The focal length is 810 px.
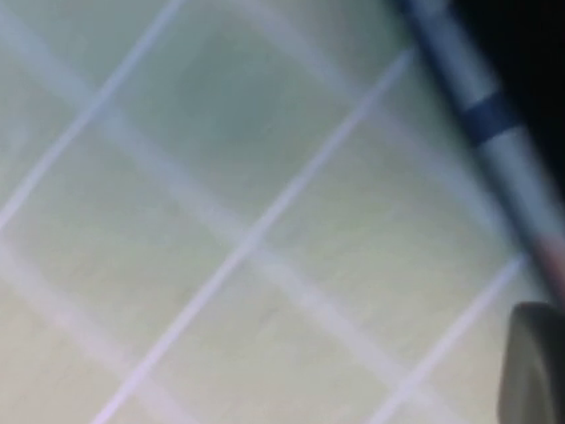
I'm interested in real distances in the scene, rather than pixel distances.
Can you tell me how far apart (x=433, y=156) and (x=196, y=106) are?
5.5cm

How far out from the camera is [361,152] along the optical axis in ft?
0.604

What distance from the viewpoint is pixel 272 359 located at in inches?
7.34

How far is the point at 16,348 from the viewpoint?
192mm

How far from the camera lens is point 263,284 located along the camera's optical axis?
0.186 meters

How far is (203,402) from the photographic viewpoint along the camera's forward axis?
18.8cm

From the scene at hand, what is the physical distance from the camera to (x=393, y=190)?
18.3cm

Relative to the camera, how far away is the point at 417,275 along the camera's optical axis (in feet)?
0.601

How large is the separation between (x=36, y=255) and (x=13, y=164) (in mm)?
22

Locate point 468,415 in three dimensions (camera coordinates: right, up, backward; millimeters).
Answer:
(42, -46, -183)

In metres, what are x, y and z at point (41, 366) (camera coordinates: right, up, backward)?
(-0.057, -0.037, -0.191)

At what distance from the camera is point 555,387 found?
0.287 feet

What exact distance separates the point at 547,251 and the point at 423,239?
0.026m

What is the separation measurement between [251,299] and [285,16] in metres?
0.065

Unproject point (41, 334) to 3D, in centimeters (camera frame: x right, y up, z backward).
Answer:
(-5.7, -2.9, -19.1)

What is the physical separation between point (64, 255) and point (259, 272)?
0.047 meters

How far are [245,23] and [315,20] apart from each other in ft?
0.052

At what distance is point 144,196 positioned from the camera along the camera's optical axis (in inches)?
7.44
